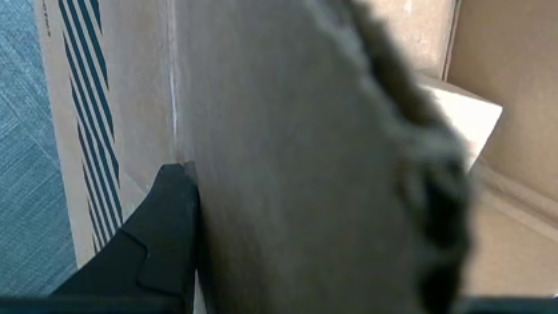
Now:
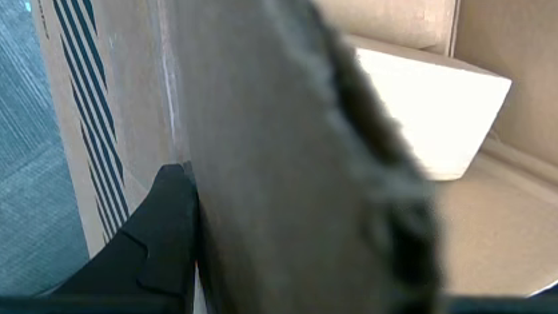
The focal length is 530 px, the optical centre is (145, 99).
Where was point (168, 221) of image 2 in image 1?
on the gripper
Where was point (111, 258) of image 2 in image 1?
on the gripper
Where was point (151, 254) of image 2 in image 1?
on the gripper
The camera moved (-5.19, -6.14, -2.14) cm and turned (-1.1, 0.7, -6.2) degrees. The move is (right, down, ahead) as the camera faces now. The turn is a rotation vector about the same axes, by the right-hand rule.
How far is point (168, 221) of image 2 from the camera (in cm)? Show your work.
Same point in image 1: it moves with the camera, so can't triangulate
Depth by eye ≈ 7.7 cm
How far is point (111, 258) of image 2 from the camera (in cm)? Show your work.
Same point in image 1: it moves with the camera, so can't triangulate
Depth by eye ≈ 6.6 cm
